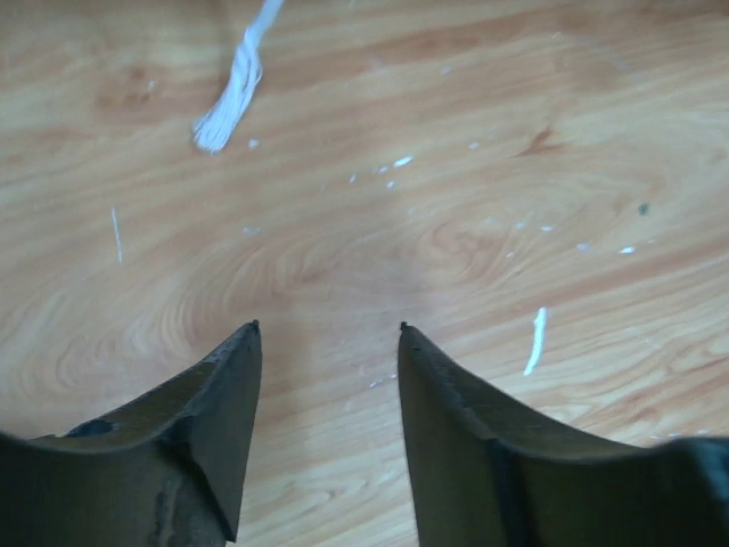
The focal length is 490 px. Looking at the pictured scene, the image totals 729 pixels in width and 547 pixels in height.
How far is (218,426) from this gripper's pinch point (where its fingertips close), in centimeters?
6.4

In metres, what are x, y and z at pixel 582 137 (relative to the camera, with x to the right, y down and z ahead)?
(0.113, -0.071, 0.263)

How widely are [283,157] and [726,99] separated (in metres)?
0.255

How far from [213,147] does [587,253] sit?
18.8 cm

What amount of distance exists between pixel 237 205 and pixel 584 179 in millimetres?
176

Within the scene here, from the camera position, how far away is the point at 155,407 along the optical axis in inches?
3.23

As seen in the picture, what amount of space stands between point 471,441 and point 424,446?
0.111 feet

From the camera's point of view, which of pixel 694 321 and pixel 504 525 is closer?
pixel 504 525

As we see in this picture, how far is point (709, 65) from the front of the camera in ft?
0.954

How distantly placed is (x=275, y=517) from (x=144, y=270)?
11.6 cm

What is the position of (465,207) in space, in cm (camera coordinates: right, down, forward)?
(4.8, -3.1, 24.1)

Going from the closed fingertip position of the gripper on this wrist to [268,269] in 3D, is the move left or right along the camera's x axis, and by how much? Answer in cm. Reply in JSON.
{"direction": "left", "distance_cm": 3.1}

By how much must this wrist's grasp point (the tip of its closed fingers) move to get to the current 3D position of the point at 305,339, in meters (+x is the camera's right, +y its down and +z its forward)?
(-0.015, 0.010, 0.064)

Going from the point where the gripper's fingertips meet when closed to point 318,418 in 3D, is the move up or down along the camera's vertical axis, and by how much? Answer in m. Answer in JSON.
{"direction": "down", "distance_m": 0.044}

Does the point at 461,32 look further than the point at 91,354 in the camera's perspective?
Yes

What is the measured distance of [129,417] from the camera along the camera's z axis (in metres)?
0.076

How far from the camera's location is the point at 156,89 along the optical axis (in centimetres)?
21.2

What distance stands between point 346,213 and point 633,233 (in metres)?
0.152

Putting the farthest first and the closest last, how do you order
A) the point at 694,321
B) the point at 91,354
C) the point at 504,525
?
the point at 694,321, the point at 91,354, the point at 504,525

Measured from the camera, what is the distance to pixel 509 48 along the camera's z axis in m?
0.260

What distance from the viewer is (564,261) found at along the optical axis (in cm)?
25.0

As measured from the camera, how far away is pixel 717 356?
26.4cm

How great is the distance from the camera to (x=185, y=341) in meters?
0.200

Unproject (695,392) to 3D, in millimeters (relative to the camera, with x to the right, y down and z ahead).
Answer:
(167, 60, 258)

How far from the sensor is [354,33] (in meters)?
0.239

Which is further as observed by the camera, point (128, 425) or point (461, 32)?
point (461, 32)

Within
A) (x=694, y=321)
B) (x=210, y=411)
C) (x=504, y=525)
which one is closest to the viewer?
(x=504, y=525)
